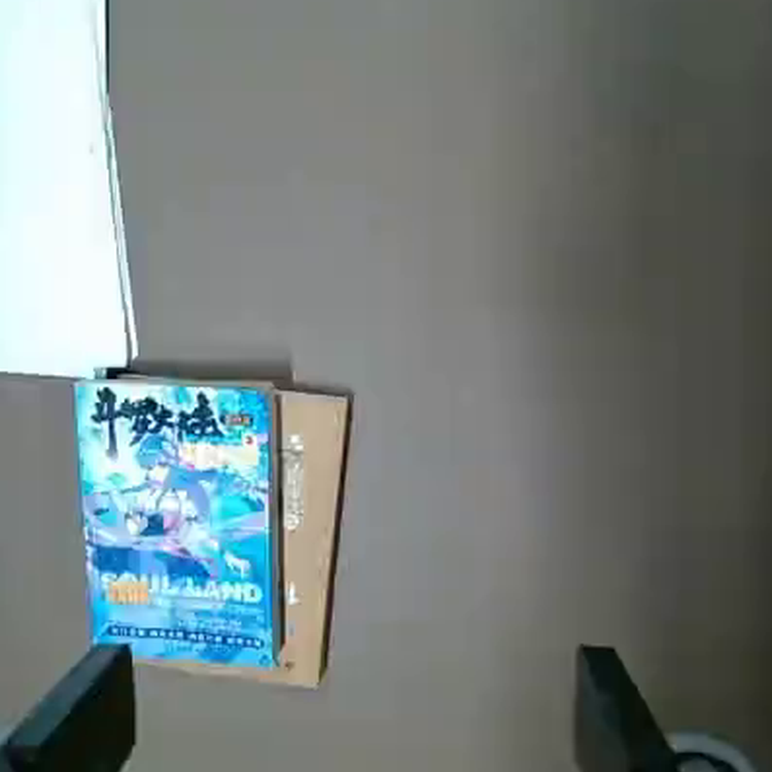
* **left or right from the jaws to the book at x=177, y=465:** Left.
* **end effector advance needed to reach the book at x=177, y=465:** 37.9 cm.
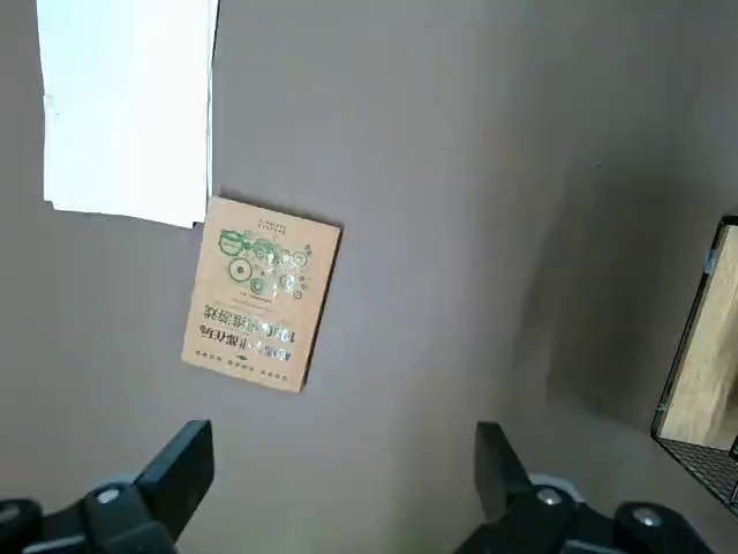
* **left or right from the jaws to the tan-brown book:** Left.
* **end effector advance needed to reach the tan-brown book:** 42.8 cm.
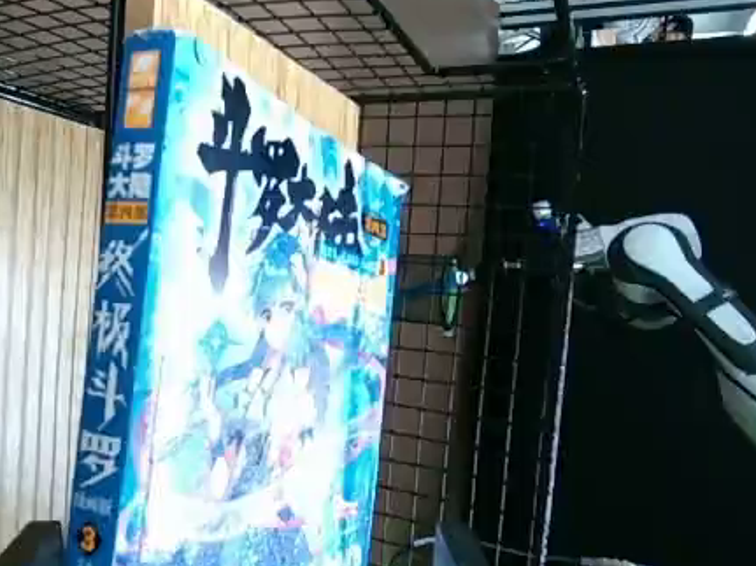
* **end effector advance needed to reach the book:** 2.8 cm.
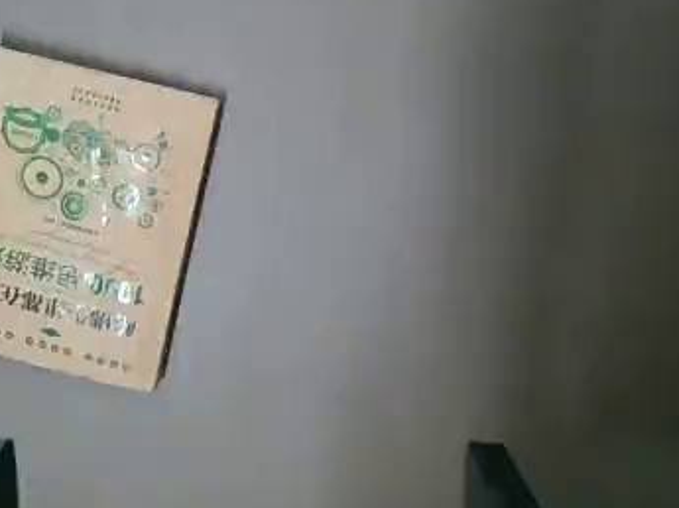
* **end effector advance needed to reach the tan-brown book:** 40.3 cm.
